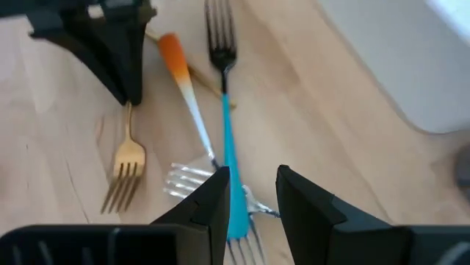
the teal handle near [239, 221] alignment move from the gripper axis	left by 0.01 m; down by 0.07 m
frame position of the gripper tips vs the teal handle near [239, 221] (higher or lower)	higher
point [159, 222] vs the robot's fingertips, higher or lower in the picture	lower
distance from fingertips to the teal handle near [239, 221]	0.08 m
